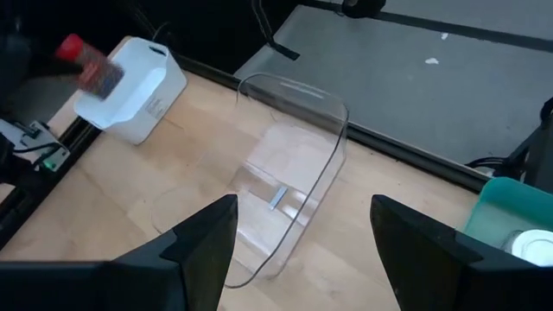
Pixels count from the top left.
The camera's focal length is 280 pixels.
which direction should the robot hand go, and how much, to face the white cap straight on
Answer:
20 cm to the right / 9 cm down.
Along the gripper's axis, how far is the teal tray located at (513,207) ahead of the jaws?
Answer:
19 cm.
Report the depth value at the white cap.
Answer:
23 cm.
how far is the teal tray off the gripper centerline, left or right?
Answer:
26 cm to the right.
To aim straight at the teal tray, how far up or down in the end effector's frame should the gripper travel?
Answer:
11 cm down.
